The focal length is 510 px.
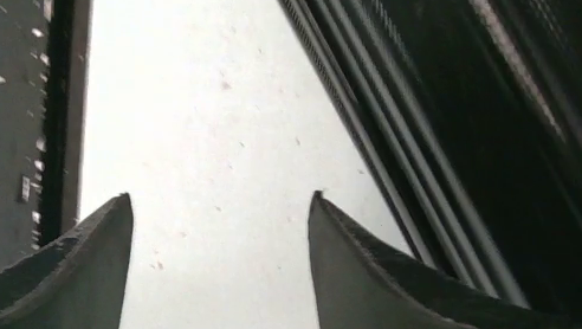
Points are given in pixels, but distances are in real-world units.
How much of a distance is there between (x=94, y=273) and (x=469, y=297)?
0.224ft

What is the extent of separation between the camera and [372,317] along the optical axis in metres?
0.09

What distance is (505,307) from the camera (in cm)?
8.1

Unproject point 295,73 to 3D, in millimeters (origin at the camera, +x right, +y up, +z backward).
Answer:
(2, 53, -303)

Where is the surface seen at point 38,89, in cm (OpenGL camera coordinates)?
(-15.9, 4.7, -30.3)

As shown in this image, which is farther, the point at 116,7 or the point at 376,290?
the point at 116,7

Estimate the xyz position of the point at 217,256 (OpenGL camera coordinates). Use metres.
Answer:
(-0.046, -0.056, -0.312)

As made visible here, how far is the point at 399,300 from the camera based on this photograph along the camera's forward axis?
0.08 m

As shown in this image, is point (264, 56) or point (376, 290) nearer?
point (376, 290)

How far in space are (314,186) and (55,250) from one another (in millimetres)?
220

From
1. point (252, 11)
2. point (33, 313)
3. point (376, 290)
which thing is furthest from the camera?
point (252, 11)

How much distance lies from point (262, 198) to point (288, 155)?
30mm

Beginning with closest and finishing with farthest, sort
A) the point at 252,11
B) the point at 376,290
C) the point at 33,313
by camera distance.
the point at 33,313 → the point at 376,290 → the point at 252,11

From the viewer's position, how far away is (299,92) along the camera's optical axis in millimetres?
304

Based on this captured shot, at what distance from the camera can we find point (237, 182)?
1.012 ft

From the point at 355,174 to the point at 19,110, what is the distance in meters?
0.21

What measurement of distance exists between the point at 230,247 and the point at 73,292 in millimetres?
228

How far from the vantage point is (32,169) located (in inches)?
12.10

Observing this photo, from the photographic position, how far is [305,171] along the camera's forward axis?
1.010 feet

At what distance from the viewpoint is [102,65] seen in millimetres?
303

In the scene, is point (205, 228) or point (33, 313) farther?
point (205, 228)

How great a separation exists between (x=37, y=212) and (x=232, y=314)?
0.14 meters

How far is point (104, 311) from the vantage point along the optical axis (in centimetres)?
11.0
